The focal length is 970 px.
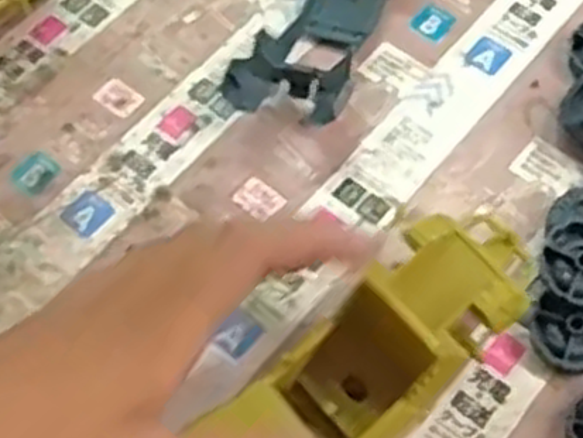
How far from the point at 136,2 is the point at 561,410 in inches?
12.21

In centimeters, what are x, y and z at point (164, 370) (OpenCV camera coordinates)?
(-3.9, 4.8, 31.7)

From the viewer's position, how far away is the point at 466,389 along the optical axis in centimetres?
41.5

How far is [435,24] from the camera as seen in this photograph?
0.504 metres

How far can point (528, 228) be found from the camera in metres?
0.443

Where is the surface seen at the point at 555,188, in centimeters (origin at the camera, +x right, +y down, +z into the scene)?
(12.5, -1.4, 45.0)

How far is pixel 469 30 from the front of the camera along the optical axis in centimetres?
50.0

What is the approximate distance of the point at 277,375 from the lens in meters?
0.391

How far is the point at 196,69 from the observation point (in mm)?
510

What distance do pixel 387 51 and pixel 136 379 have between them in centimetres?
25.1

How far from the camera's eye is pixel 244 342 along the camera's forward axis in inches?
17.23

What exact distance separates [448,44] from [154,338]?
0.254m

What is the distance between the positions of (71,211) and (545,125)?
233 millimetres

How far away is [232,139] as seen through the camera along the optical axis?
19.23 inches

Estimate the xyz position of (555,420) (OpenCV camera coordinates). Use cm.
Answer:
(11.2, 8.6, 40.5)

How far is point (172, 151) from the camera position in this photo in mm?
487
